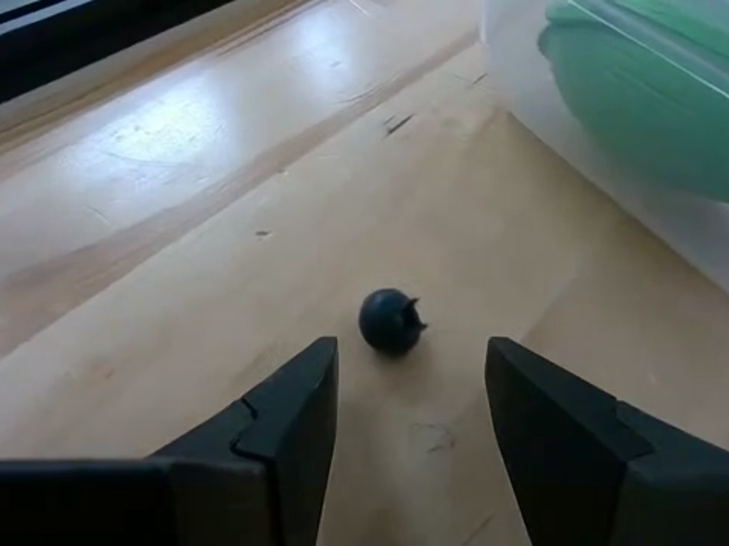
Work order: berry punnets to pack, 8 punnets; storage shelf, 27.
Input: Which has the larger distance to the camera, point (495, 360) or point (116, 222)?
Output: Point (116, 222) is deeper.
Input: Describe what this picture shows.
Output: A gripper's two black fingers point toward a small, round, dark berry resting on a light wooden surface, with a translucent and green item at the upper right.
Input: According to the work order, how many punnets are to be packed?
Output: 8 punnets
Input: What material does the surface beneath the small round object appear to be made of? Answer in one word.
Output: Wood
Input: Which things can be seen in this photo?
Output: A small dark berry, a wooden surface, two black gripper fingers, and part of a translucent container with something green.
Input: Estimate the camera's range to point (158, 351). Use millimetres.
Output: Roughly 122 mm.
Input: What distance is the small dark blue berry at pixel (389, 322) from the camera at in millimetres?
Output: 119 mm from the camera.
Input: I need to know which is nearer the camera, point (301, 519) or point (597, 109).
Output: point (301, 519)
